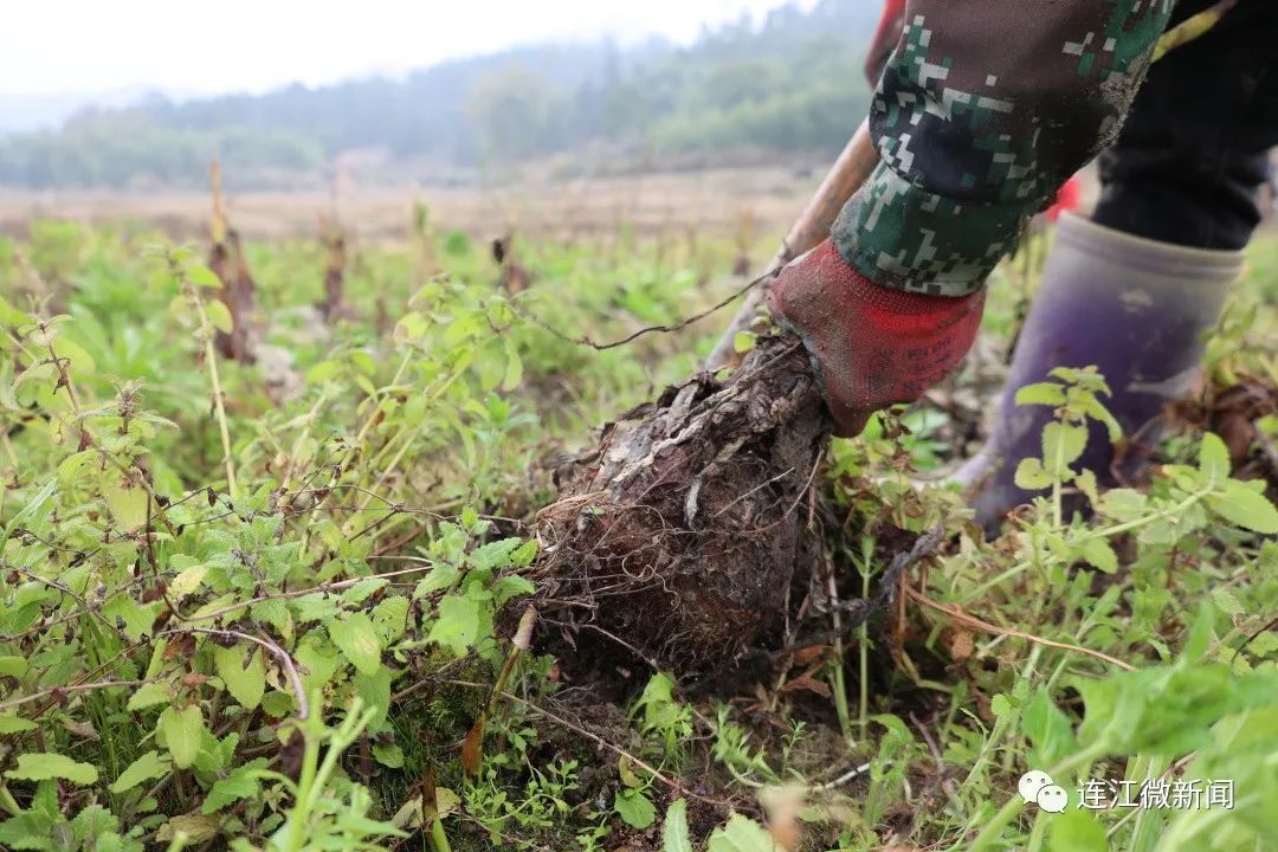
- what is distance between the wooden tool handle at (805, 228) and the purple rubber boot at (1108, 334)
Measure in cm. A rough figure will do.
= 31
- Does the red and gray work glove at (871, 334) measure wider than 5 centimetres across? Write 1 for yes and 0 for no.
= 1
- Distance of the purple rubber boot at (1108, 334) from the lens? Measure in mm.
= 800
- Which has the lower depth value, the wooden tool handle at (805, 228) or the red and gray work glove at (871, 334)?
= red and gray work glove
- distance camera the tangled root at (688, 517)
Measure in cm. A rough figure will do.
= 54
